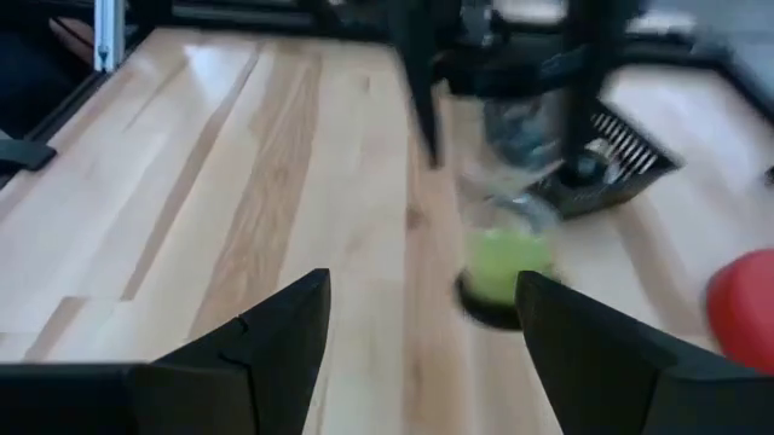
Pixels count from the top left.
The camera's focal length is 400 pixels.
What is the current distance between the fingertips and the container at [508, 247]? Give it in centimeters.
3.8 centimeters
